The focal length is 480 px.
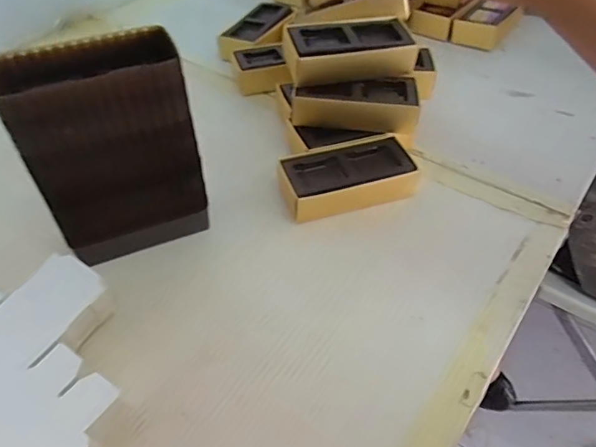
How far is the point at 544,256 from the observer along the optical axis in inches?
15.23

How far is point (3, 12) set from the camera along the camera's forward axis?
759 mm

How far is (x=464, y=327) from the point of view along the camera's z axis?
0.35 meters

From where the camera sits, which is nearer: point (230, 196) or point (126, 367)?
point (126, 367)

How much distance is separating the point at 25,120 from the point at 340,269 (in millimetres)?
240

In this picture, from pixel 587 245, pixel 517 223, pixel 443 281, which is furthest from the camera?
pixel 587 245

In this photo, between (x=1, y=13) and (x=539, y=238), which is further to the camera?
(x=1, y=13)

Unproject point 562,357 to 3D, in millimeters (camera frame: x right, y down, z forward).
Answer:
(629, 320, 1137)

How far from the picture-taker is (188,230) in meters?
0.41

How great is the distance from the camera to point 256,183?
44.7cm

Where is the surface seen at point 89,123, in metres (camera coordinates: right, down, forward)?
(-0.133, -0.064, 0.304)

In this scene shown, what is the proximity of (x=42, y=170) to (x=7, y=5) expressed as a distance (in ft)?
2.03

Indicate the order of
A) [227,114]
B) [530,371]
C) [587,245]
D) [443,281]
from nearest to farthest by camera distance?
1. [443,281]
2. [227,114]
3. [587,245]
4. [530,371]

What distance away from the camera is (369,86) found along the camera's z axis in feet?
1.49

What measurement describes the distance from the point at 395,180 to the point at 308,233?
3.44 inches

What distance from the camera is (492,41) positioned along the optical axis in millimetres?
624

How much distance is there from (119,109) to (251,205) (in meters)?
0.15

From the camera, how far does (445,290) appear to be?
36.8cm

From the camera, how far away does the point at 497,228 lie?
41.2 centimetres

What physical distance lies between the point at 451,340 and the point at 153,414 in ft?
0.69

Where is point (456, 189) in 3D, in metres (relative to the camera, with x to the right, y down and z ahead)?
(0.148, -0.032, 0.451)

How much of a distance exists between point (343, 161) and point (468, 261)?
13.8 centimetres

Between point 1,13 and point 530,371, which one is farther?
point 530,371
